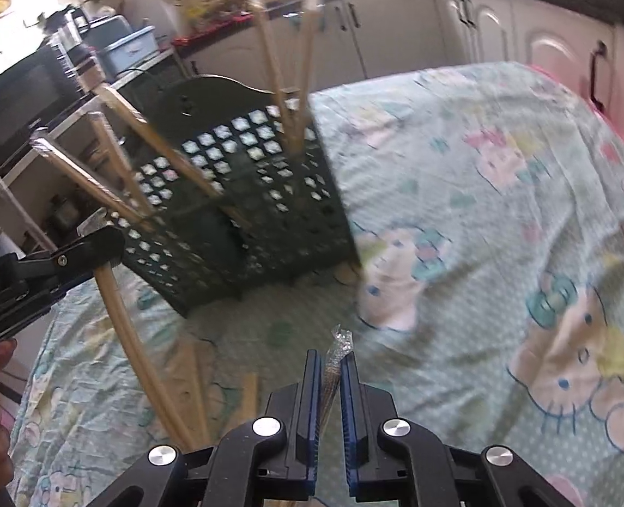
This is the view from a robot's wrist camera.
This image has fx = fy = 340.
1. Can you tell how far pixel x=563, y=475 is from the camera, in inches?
4.1 inches
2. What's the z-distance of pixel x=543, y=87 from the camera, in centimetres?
34.7 centimetres
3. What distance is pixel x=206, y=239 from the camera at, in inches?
9.0 inches
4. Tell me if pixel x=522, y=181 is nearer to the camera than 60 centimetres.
Yes
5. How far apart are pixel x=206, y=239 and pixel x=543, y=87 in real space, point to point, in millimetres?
476 millimetres
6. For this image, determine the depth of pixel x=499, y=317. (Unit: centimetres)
18.2 centimetres
